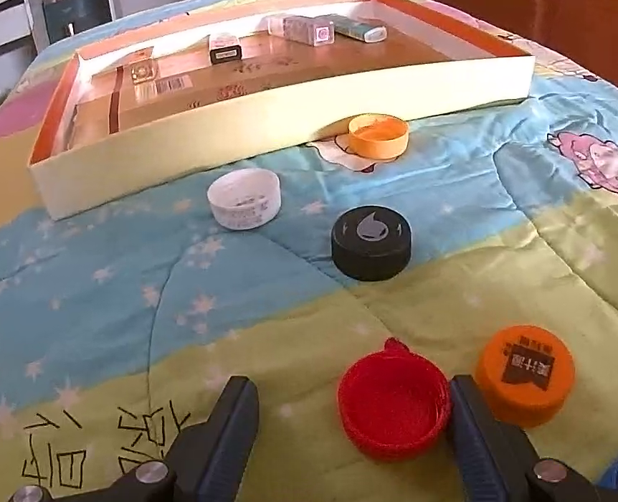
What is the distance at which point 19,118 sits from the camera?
0.308 meters

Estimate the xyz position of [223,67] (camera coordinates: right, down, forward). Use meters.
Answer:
(-0.066, -0.137, 0.306)

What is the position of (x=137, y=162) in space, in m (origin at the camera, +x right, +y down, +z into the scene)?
(-0.083, -0.042, 0.197)

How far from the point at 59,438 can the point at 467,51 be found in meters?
0.344

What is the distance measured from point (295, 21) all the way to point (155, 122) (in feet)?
0.682

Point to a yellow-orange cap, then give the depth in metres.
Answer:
(378,135), 0.216 metres

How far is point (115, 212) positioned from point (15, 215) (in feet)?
0.231

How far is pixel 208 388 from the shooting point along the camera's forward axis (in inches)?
5.05

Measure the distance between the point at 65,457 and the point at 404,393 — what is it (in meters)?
0.106

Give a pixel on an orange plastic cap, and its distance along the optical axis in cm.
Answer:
(525,375), 10.9 cm

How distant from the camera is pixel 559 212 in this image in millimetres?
175

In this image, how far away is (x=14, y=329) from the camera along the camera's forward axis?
0.481 ft

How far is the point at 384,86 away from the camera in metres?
0.219

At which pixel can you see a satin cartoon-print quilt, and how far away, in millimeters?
(610, 273), 147 millimeters

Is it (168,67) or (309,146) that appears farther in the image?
(168,67)

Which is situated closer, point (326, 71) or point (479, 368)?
point (479, 368)

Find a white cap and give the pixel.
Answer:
(244,199)

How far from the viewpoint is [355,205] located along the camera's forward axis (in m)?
0.186

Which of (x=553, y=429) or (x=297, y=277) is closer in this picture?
(x=553, y=429)

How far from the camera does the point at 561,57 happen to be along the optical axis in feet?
1.129

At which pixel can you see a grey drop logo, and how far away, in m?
[372, 227], 0.160 m

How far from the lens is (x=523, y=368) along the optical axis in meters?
0.111
